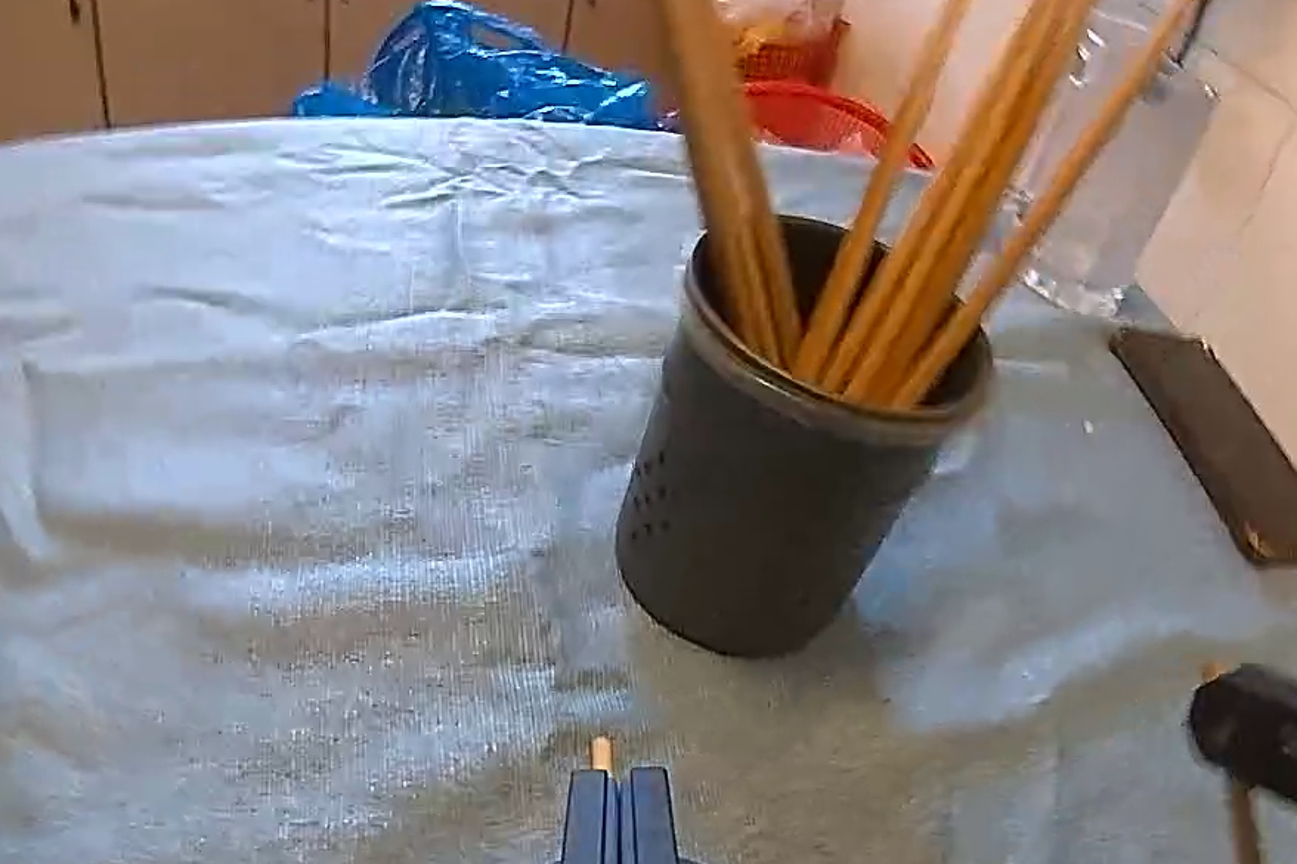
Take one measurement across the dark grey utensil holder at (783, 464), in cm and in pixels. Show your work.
Real size ≈ 7.0 cm
Edge pixels: (645, 422), (903, 509)
Size in the image = √((903 - 645)² + (509 - 422)²) = 272 px
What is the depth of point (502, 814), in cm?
22.0
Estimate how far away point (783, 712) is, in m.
0.254
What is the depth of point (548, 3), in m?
1.177
